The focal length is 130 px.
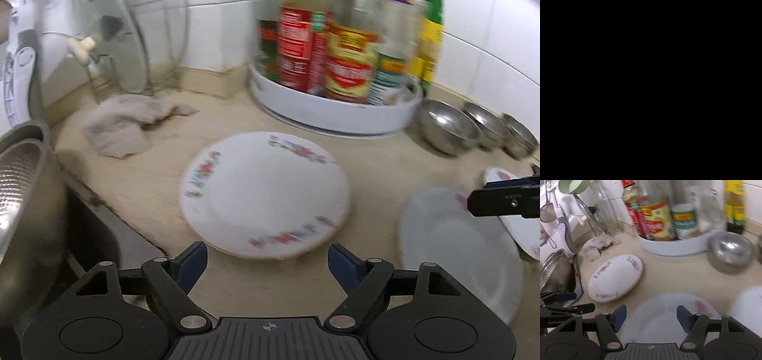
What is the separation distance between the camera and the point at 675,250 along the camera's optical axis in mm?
316

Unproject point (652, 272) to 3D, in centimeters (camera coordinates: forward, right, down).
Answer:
(33.3, 0.5, 0.6)

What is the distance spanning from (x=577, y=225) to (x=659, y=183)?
508mm

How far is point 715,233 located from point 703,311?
7.80 inches

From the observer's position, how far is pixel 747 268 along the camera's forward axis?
9.62 inches

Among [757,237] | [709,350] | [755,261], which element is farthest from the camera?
[757,237]

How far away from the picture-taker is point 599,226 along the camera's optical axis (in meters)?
0.494

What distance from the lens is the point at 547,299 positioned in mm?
204

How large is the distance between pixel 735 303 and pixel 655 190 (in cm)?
28.4

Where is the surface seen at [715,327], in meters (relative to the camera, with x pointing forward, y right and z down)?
(0.077, 0.046, 0.040)

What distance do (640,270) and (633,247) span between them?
0.154 m

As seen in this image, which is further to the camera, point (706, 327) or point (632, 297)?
point (632, 297)

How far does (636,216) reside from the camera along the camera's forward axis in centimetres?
32.5

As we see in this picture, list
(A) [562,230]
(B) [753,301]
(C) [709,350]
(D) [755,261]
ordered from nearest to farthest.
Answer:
(C) [709,350], (B) [753,301], (D) [755,261], (A) [562,230]

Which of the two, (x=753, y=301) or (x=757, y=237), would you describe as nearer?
(x=753, y=301)

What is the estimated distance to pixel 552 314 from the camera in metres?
0.142

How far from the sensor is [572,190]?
1.289ft

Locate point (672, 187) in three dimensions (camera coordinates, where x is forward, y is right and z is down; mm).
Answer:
(238, 47, -180)

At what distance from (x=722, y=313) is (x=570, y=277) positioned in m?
0.518

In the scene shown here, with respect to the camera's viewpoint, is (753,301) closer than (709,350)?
No

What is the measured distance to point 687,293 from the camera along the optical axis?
254 millimetres

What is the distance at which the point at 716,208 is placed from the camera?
1.121ft

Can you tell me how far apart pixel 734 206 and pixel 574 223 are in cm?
67.7
